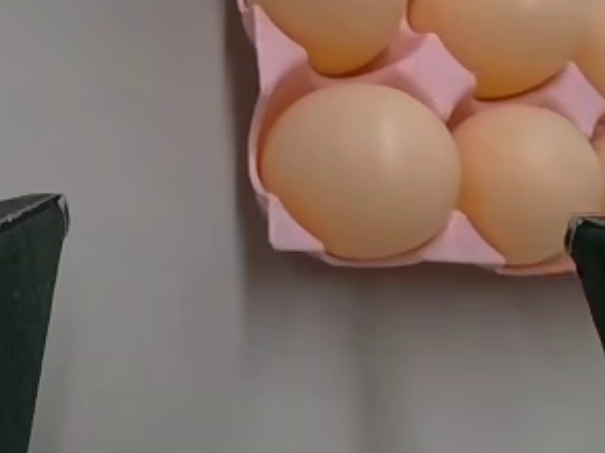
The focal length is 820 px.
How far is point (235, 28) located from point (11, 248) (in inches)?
6.12

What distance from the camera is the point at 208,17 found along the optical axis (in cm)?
22.3

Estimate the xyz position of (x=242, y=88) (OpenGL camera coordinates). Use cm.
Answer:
(-1.6, 3.7, -21.8)

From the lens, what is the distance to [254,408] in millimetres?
171

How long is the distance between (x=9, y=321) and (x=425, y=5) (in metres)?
0.161

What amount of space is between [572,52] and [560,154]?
4.0 centimetres

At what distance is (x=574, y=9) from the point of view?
0.212m

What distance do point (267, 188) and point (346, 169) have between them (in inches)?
0.73

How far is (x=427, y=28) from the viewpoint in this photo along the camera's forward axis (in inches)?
8.37

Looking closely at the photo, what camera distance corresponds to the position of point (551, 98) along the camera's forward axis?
215 millimetres

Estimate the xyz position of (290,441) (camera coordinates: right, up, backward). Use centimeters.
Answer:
(-0.3, -4.4, -17.1)

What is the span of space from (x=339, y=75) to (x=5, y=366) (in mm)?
135

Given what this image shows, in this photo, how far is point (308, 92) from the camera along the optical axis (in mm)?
191

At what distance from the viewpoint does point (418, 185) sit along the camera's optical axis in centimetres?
17.2

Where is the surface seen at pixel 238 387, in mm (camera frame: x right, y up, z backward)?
(-14, -33, -172)

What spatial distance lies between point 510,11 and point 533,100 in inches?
0.95

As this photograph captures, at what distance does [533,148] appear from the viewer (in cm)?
19.1

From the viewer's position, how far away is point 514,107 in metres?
0.203
